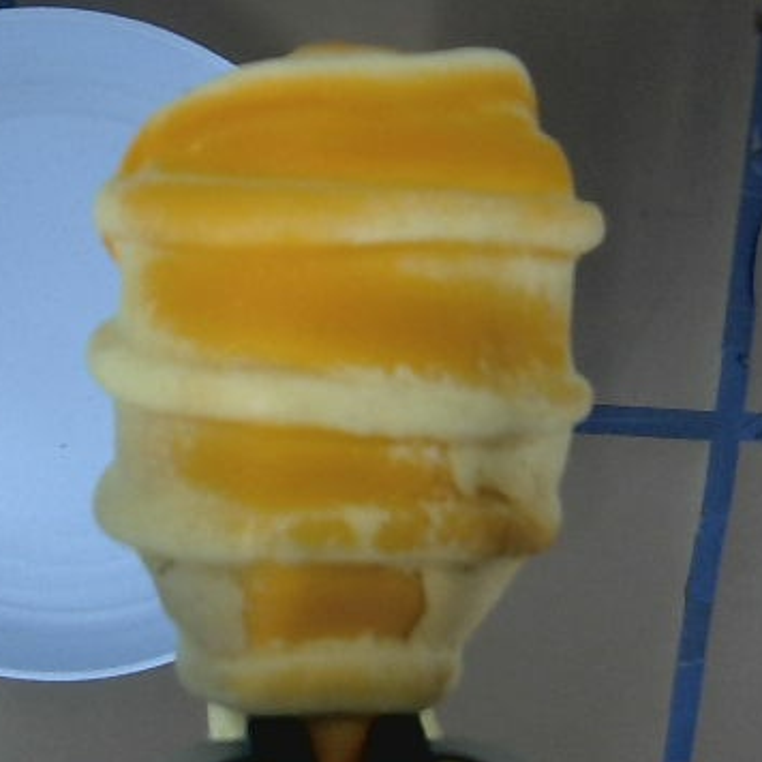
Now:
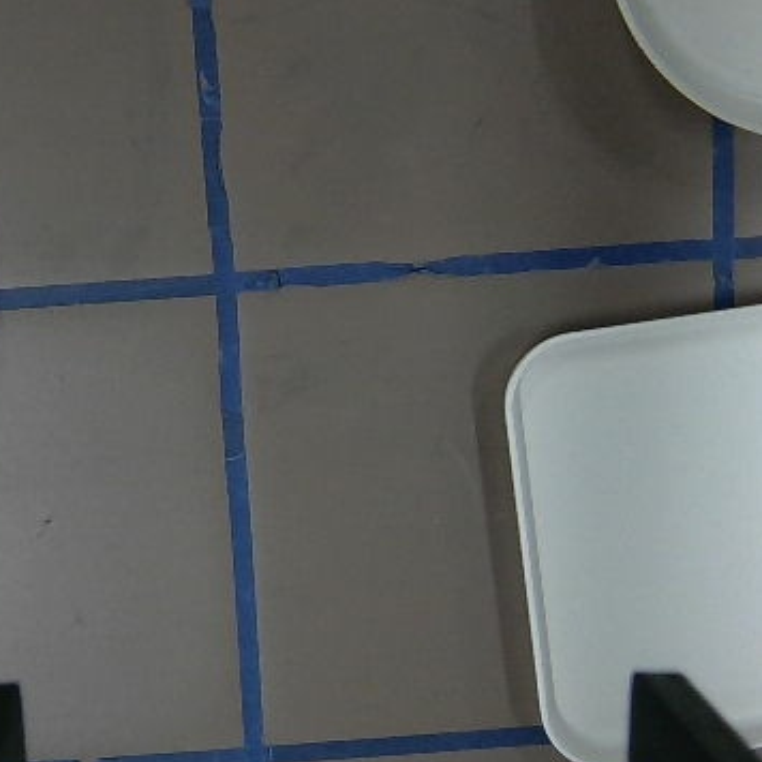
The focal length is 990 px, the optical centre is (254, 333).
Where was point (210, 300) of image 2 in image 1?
[702, 447]
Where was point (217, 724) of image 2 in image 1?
out of view
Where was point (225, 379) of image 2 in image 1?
[700, 557]
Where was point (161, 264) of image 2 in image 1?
[646, 388]
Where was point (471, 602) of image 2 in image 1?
out of view
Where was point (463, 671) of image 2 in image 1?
out of view
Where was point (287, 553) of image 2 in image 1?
out of view
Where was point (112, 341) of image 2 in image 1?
[557, 486]
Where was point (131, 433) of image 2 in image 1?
[557, 615]
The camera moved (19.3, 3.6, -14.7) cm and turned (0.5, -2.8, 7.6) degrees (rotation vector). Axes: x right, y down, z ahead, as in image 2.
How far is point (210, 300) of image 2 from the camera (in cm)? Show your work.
Same point in image 1: (702, 447)
Lens distortion: small
Without the rotation = (702, 447) rotated by (-0.5, 2.8, -7.6) degrees = (774, 394)
Disparity in x = 774 - 210 = 564 px
Pixels from centre = 774 - 254 = 520 px
Depth = (focal length · move right - pixels from centre · move ahead) / disparity = (990 · 19.3 - 520 · (-14.7)) / 564 = (19107 - (-7644)) / 564 = 26751 / 564 = 47.4 cm
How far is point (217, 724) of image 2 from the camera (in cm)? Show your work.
Same point in image 1: out of view, so can't triangulate
Depth ≈ 50.0 cm
